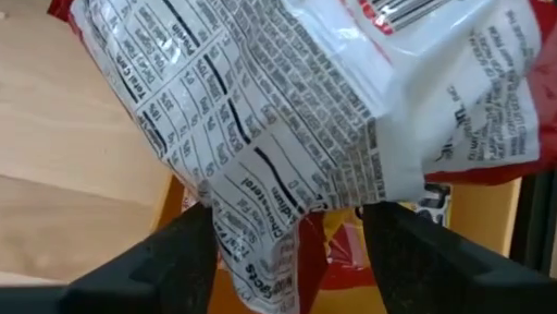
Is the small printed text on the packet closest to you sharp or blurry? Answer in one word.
Blurry
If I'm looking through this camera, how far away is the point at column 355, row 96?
72 millimeters
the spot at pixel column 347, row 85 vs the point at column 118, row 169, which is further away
the point at column 118, row 169
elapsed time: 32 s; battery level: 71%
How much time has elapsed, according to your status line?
32 seconds
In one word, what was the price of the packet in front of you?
Unknown
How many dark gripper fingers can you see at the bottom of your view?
There are two dark gripper fingers.
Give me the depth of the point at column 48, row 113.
177 millimeters
